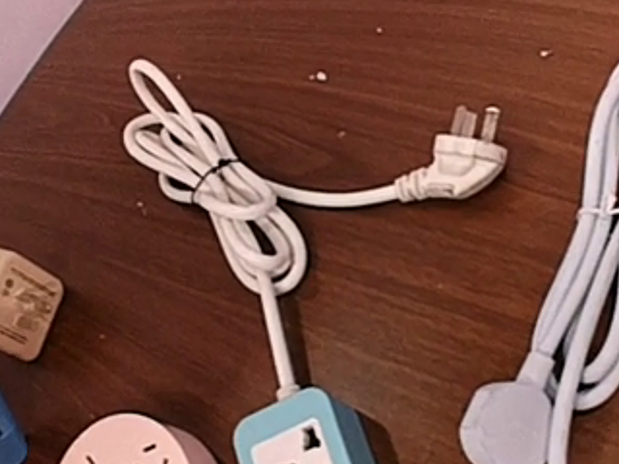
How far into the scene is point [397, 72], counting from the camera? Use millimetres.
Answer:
382
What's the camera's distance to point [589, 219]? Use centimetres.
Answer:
26.2
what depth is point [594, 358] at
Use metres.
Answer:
0.246
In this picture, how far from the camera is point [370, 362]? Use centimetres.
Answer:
29.7
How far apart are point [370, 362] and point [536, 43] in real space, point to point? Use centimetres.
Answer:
20.3
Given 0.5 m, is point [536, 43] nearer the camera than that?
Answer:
Yes
